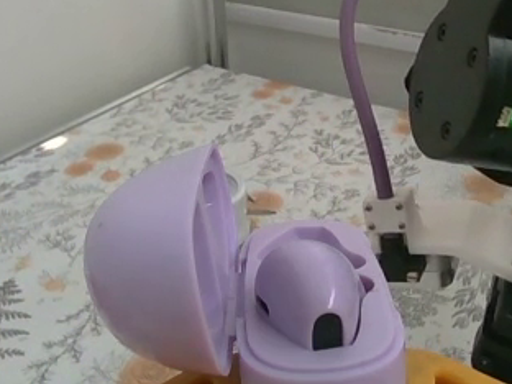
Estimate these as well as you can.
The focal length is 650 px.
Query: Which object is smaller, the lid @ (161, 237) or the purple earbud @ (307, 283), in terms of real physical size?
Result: the purple earbud
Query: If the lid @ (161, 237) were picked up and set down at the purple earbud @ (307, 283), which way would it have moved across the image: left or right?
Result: right
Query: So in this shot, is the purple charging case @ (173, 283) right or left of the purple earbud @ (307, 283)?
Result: left
